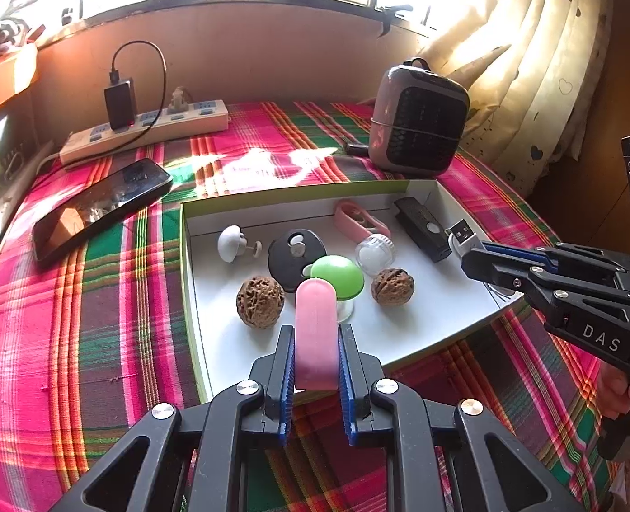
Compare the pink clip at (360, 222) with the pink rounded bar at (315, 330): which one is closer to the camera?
the pink rounded bar

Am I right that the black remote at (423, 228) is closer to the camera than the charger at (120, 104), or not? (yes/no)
yes

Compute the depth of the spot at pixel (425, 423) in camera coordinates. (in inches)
2.4 inches

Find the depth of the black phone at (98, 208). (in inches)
7.9 inches

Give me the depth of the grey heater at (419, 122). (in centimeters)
27.1 centimeters

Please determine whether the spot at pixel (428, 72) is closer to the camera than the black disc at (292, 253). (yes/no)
no

